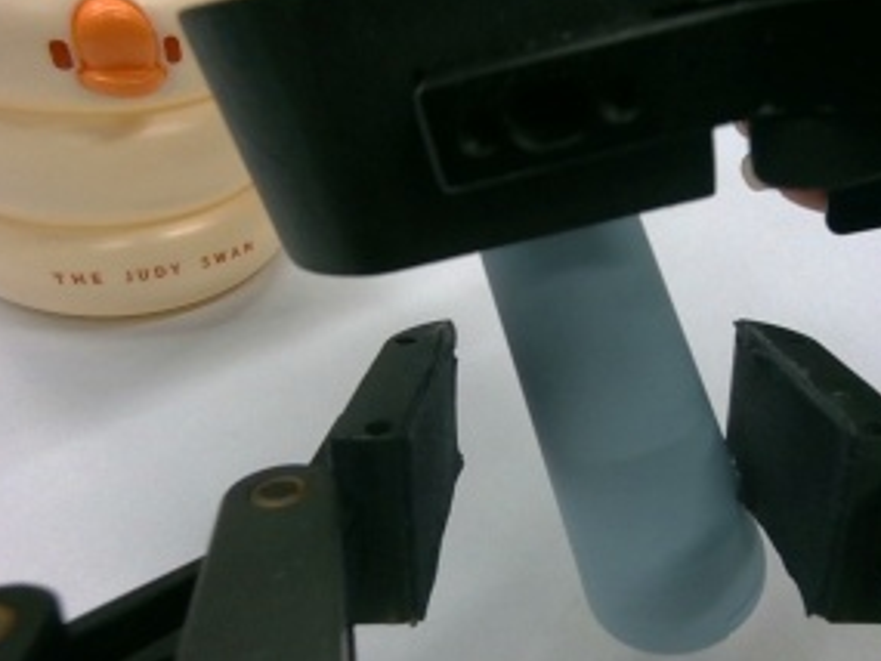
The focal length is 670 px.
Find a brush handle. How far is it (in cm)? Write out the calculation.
Pixel: (622, 433)
Endpoints: (544, 465), (713, 413)
Apparent size = √((713 - 544)² + (465 - 413)²) = 177 px
Actual size ≈ 2.6 cm
Distance from the camera = focal length · actual size / apparent size = 670 · 2.6 / 177 = 9.8 cm
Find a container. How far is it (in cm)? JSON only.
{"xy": [85, 128], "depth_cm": 16.6}
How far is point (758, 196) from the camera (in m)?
0.339
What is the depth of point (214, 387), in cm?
19.2
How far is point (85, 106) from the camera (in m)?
0.160
